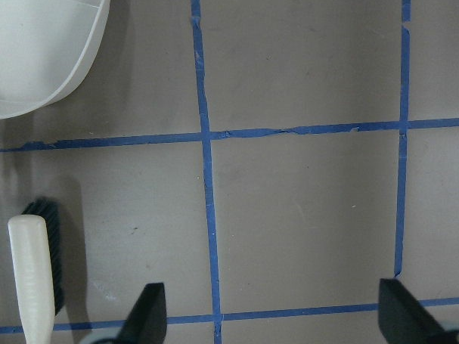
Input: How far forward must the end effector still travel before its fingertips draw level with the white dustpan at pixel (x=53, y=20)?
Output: 0.25m
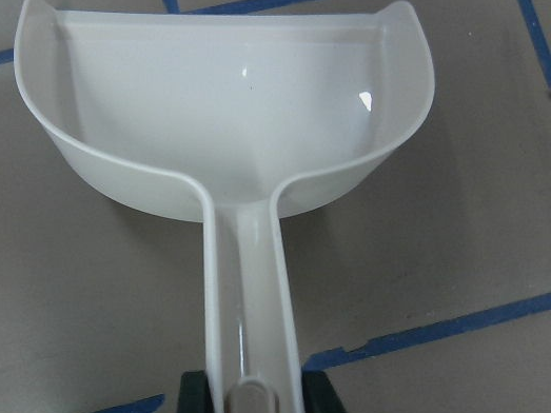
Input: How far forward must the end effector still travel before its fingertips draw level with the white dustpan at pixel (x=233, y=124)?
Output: 0.15m
